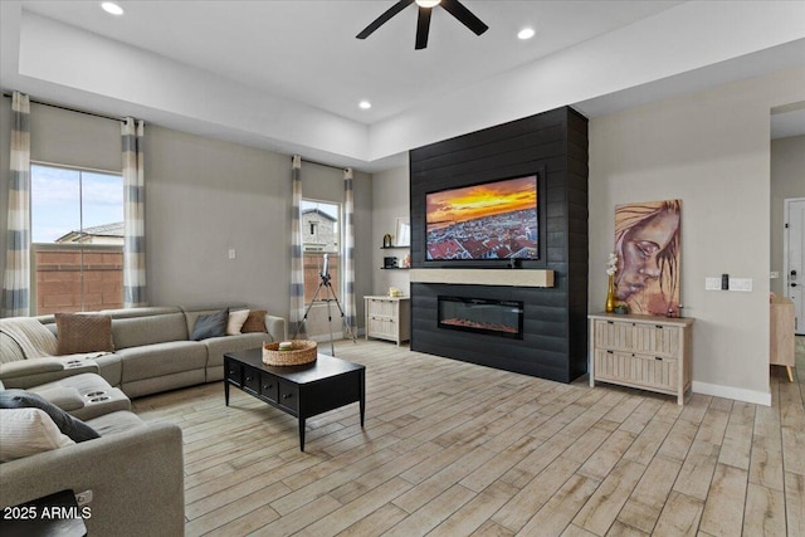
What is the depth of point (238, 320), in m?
4.891
